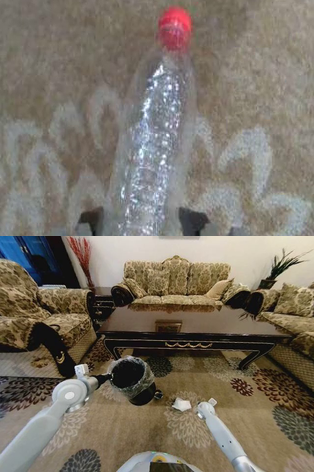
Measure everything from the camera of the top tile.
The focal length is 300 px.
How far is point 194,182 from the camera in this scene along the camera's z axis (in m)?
0.28

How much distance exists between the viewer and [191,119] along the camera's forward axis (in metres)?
0.24

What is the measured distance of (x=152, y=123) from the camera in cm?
22.5

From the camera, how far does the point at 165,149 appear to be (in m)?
0.22

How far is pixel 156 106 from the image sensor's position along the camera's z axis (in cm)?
23.1

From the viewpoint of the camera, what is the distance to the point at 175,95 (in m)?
0.24

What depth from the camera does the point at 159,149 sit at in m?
0.22
